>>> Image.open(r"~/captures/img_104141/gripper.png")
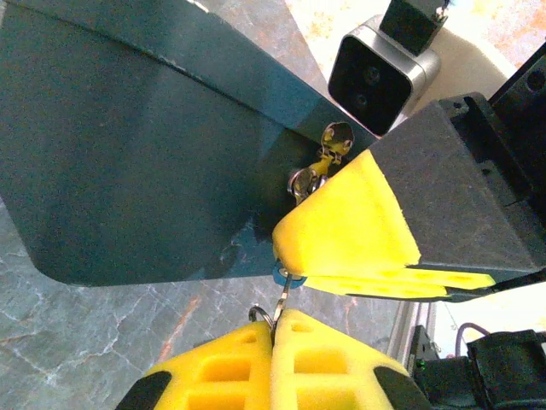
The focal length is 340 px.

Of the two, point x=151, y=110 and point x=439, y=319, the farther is point x=439, y=319.
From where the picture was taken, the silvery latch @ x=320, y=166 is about 5.2 inches away.
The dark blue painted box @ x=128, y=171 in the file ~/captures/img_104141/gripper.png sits 3.0 inches from the camera.
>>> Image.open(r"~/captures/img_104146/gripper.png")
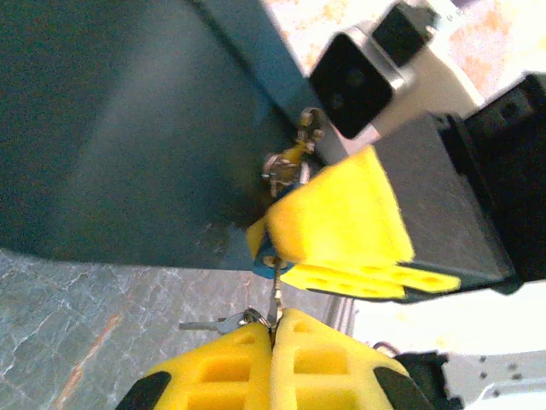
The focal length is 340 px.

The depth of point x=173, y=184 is 3.4 inches.
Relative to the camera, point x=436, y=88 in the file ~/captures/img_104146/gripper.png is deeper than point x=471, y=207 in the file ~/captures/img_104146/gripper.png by 1.8 inches.
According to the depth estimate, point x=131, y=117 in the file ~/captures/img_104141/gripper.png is 2.8 inches from the camera.
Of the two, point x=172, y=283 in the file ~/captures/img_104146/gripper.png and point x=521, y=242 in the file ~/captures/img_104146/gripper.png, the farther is point x=172, y=283 in the file ~/captures/img_104146/gripper.png.
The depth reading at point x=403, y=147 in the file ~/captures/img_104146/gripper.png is 4.1 inches.
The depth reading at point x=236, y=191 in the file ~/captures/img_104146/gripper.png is 4.4 inches.
